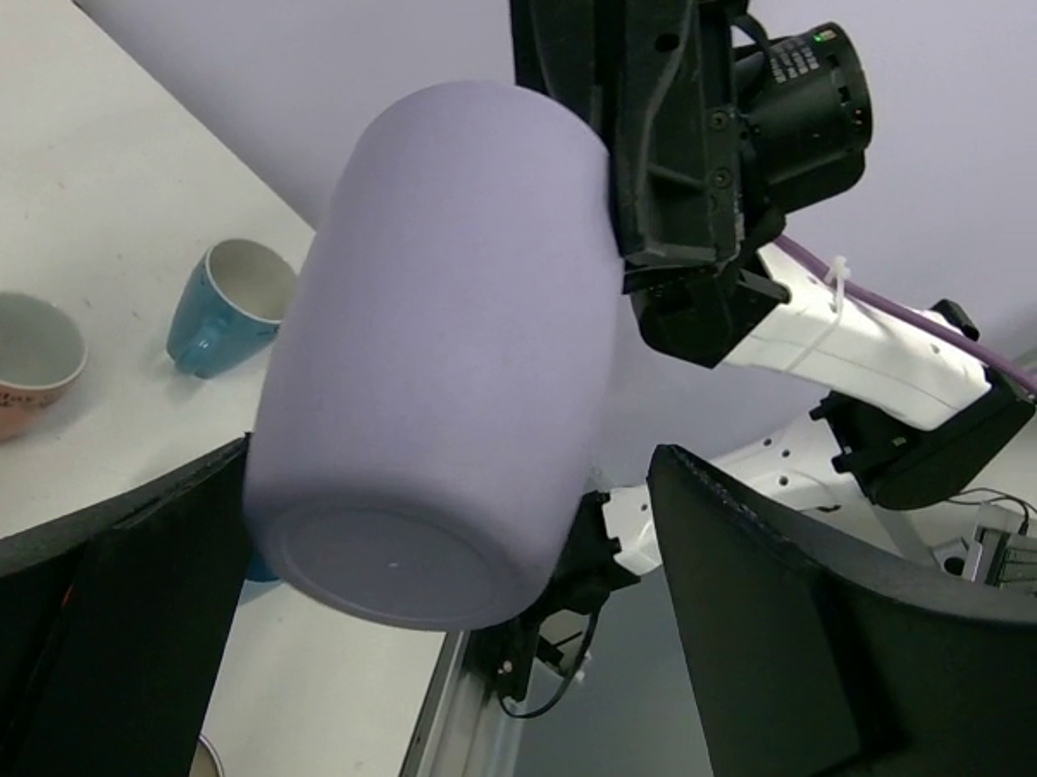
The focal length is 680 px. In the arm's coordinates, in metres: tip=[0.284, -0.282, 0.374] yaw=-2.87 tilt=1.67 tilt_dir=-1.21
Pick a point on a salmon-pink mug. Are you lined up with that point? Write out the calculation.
Salmon-pink mug: pixel (12, 352)
Spot straight below the gripper: (456, 454)
Offset right in the picture: about -0.117 m
Offset up in the picture: about 0.211 m
Picture right, in the arm's axes = (cos(yaw), sin(yaw)) = (cos(-2.87), sin(-2.87)) = (-0.963, -0.268)
Picture up, in the arm's axes = (-sin(yaw), cos(yaw)) = (0.268, -0.963)
Move = offset right * picture right + offset up * picture up = -0.117 * (-0.963, -0.268) + 0.211 * (0.268, -0.963) = (0.169, -0.172) m
New position = tip + move = (0.284, -0.282) + (0.169, -0.172) = (0.453, -0.454) m
Length of the move = sqrt(0.169^2 + (-0.172)^2) = 0.241 m
Lined up (within 0.02 m)? 0.241 >= 0.02, so no
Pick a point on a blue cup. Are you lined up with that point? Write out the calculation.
Blue cup: pixel (207, 319)
Spot straight below the gripper: (456, 454)
Offset right in the picture: about -0.027 m
Offset up in the picture: about 0.286 m
Picture right, in the arm's axes = (cos(yaw), sin(yaw)) = (cos(-2.87), sin(-2.87)) = (-0.963, -0.268)
Picture up, in the arm's axes = (-sin(yaw), cos(yaw)) = (0.268, -0.963)
Move = offset right * picture right + offset up * picture up = -0.027 * (-0.963, -0.268) + 0.286 * (0.268, -0.963) = (0.103, -0.268) m
New position = tip + move = (0.284, -0.282) + (0.103, -0.268) = (0.387, -0.550) m
Length of the move = sqrt(0.103^2 + (-0.268)^2) = 0.287 m
Lined up (within 0.02 m)? 0.287 >= 0.02, so no
